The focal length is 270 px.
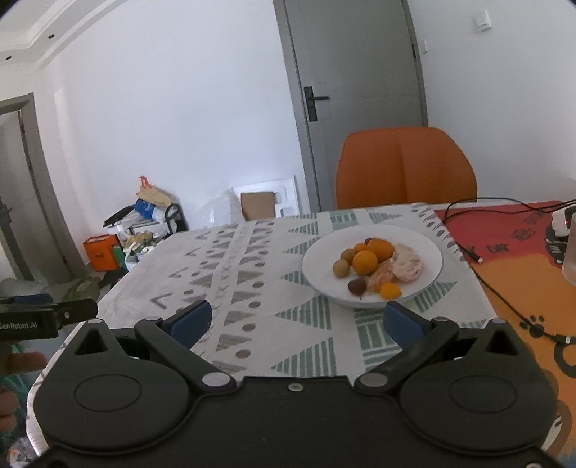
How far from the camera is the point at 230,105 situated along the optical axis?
5.375ft

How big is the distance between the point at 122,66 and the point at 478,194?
2.60m

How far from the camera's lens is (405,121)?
157.6 centimetres

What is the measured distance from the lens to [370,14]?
49.59 inches

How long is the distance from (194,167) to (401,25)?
180.8 centimetres

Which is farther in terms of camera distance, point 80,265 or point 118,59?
point 80,265

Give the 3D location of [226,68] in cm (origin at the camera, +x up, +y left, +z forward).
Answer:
(114.6, 46.8, 151.7)

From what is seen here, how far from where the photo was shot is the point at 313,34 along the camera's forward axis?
1.37m

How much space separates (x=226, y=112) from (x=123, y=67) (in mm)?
1052

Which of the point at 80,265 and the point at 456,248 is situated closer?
the point at 456,248

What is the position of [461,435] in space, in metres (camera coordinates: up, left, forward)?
(-0.037, -0.031, 0.033)

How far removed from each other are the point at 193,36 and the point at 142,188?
4.060ft

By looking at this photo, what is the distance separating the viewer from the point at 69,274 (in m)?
2.19

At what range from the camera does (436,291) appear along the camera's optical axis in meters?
0.34

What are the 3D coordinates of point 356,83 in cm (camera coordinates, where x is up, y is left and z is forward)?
(99.7, -38.6, 150.0)

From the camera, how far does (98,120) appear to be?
1.70 metres

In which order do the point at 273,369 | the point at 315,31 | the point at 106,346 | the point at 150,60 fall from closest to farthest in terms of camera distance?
the point at 106,346, the point at 273,369, the point at 315,31, the point at 150,60

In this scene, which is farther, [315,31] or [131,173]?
[131,173]

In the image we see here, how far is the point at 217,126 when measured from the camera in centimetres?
171.3

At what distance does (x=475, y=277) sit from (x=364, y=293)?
0.17 metres

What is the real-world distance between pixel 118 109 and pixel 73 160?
814 millimetres

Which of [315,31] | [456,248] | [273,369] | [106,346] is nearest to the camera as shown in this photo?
[106,346]

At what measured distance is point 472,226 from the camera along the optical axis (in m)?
0.48
